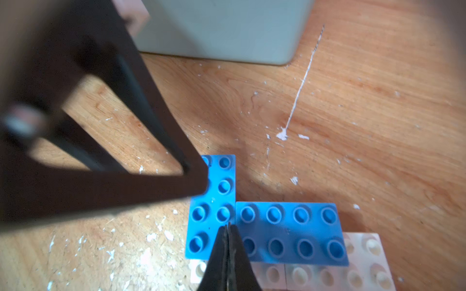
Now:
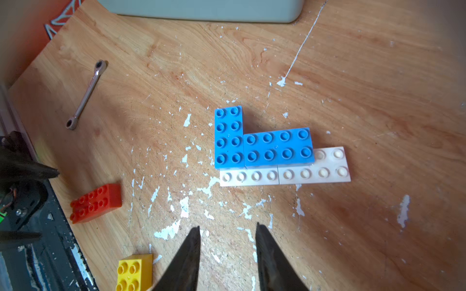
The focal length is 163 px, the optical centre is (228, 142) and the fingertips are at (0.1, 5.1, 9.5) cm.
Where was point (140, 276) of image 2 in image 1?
out of view
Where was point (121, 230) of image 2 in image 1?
out of view
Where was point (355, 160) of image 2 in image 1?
[403, 250]
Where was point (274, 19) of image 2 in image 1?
[265, 60]
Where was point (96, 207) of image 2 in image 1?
out of view
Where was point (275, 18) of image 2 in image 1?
[268, 59]
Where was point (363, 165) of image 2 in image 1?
[417, 259]
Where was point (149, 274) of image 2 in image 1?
out of view
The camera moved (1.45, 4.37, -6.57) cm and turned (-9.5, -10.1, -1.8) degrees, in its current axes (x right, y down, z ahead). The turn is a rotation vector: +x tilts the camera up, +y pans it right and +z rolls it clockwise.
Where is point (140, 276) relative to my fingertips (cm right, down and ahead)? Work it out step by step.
Match in image 1: out of view, so can't triangulate
Depth ≈ 18.1 cm
Right of the camera ≈ -9.8 cm
Down from the camera ≈ 13.9 cm
From the fingertips = (right, down, depth) − fingertips = (-9.8, 13.9, 18.1) − (0.1, 5.1, 9.5) = (-9.9, 8.8, 8.6) cm
Between the fingers? no
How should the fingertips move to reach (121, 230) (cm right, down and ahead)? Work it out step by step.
Match in image 1: out of view, so can't triangulate
Depth ≈ 22.5 cm
Right of the camera ≈ -14.8 cm
Down from the camera ≈ 11.3 cm
From the fingertips = (right, down, depth) − fingertips = (-14.8, 11.3, 22.5) − (0.1, 5.1, 9.5) = (-14.9, 6.2, 13.0) cm
Between the fingers? no
